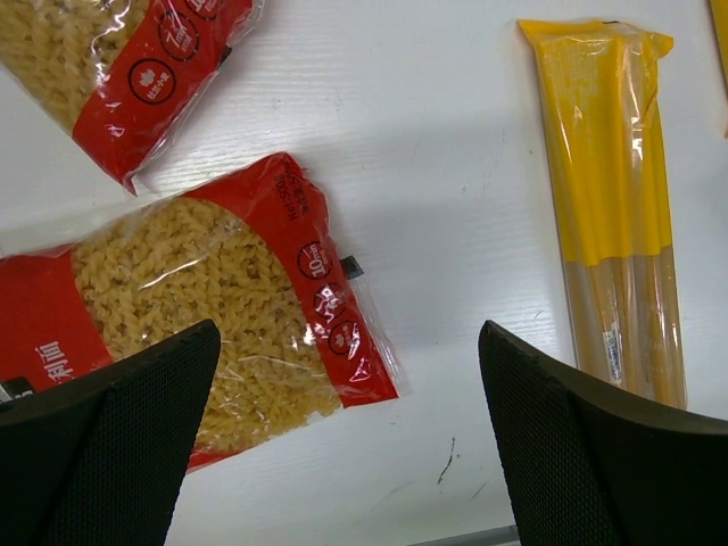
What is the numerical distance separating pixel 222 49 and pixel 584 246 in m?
0.242

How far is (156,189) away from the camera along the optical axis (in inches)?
10.68

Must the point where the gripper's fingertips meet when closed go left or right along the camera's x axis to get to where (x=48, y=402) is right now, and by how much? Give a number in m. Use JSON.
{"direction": "left", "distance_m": 0.052}

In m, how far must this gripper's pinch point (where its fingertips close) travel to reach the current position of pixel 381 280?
0.153

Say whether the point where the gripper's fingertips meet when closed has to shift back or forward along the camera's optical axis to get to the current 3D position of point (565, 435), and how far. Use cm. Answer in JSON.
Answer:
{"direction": "back", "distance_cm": 6.6}

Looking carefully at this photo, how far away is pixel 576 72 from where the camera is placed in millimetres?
261

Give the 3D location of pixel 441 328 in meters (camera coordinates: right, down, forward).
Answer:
(0.055, 0.036, 0.314)

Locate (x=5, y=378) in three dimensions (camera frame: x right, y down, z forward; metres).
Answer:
(-0.194, 0.055, 0.239)

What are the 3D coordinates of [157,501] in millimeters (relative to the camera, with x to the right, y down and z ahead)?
(-49, 53, 105)

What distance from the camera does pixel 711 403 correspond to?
356mm

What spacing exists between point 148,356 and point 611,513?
0.102 meters

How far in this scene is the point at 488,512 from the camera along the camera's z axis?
0.354 meters

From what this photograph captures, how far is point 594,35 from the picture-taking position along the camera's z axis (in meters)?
0.257

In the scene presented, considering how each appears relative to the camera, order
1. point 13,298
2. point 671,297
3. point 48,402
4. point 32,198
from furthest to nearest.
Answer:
point 671,297 → point 32,198 → point 13,298 → point 48,402

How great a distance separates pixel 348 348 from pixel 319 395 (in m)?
0.040

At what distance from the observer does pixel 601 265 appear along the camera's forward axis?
0.289 meters

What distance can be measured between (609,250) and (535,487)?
0.234m

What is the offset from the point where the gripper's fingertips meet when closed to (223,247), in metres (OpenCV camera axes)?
(-0.071, -0.033, 0.094)

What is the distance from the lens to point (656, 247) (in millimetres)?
279

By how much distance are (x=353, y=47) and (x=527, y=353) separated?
0.744ft

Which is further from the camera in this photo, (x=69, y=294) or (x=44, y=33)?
(x=69, y=294)

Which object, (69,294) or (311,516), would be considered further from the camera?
(311,516)

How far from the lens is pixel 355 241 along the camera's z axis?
0.962ft

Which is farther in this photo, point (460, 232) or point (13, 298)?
point (460, 232)

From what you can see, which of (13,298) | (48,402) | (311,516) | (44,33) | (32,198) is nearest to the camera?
(48,402)

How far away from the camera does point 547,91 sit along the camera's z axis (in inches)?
10.58

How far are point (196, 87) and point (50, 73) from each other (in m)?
0.067
